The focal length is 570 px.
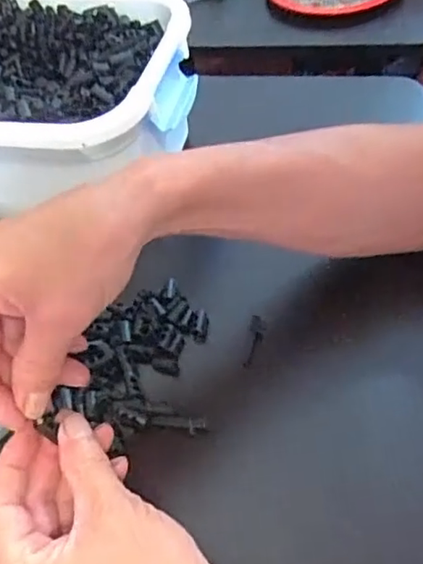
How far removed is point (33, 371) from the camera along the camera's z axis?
0.961 feet

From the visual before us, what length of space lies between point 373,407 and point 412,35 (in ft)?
1.364

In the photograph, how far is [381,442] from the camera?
420 mm

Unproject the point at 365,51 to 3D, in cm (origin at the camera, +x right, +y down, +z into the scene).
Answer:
(17.3, -25.8, 61.9)

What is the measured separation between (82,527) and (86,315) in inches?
3.79

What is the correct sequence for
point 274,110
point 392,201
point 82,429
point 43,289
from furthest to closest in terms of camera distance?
point 274,110 → point 392,201 → point 82,429 → point 43,289

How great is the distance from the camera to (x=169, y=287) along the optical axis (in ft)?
1.423

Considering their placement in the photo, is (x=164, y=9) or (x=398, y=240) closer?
(x=398, y=240)

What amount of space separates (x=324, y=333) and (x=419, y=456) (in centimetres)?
11.1

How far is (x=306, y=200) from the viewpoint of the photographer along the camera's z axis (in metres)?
0.341

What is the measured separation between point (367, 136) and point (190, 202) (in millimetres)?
127

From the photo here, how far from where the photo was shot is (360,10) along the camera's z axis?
633 mm

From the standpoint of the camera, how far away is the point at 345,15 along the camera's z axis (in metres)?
0.635

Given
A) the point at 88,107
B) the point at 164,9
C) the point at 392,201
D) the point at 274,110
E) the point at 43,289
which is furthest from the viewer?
the point at 274,110

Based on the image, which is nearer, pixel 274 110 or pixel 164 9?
pixel 164 9

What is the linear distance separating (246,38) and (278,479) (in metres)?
0.470

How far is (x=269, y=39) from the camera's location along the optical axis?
0.628 metres

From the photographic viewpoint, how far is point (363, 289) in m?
0.430

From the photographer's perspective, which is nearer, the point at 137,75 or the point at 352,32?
the point at 137,75

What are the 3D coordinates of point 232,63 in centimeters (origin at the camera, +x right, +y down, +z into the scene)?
(2.5, -25.1, 64.8)

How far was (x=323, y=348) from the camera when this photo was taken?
436 mm

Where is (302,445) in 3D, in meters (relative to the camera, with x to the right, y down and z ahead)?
(0.068, 0.121, 0.428)

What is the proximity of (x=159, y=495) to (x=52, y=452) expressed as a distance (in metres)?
0.125
